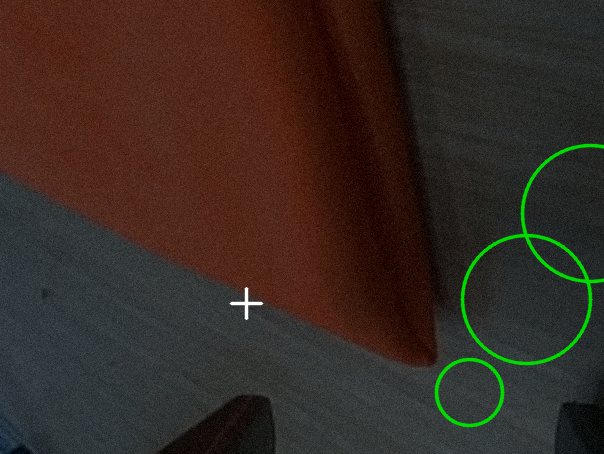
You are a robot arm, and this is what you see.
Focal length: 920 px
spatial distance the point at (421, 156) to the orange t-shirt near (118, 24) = 6 centimetres
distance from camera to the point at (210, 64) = 15 centimetres
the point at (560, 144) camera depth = 12 centimetres
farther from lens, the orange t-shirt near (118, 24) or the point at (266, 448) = The orange t-shirt near (118, 24)
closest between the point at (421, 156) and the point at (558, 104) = The point at (558, 104)
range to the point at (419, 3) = 13 centimetres
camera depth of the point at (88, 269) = 33 centimetres
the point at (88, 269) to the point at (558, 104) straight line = 23 centimetres
